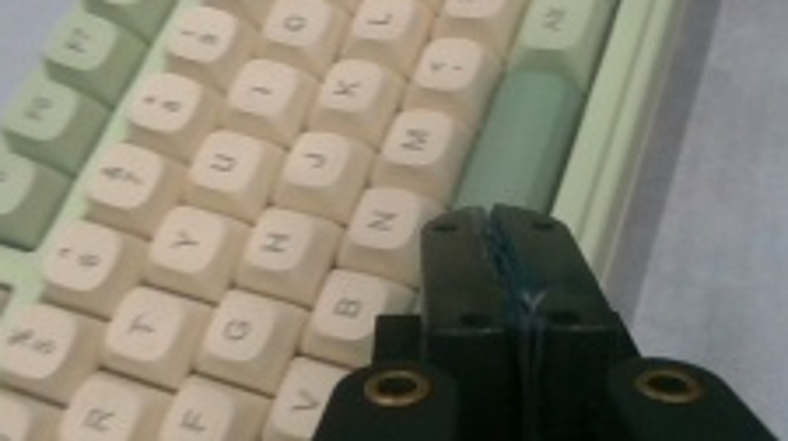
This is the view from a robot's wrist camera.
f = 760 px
Viewing this photo on a small screen that starts at the top and scrolls down, which of the green space bar or the keys near [215, 253] comes into view last?
1. the green space bar
2. the keys
2
If the aim is to nudge the keys near [215, 253] so it ends up nearer the green space bar, should the gripper contact the keys near [215, 253] on its left or right side from the camera's perspective?
1. right
2. left
2
Suppose the wrist-camera picture is spun 180 degrees. Of the keys near [215, 253] or the green space bar, which ends up closer to the image's top?
1. the keys
2. the green space bar
1
To push the green space bar off the nearer of the photo's left and right edges, which side of it do I poke, left or right?
1. left
2. right
1
